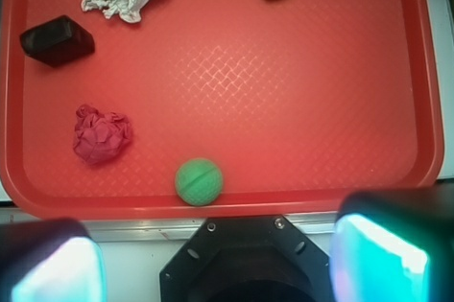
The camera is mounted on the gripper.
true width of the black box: 5.3 centimeters
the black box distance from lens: 25.6 centimeters
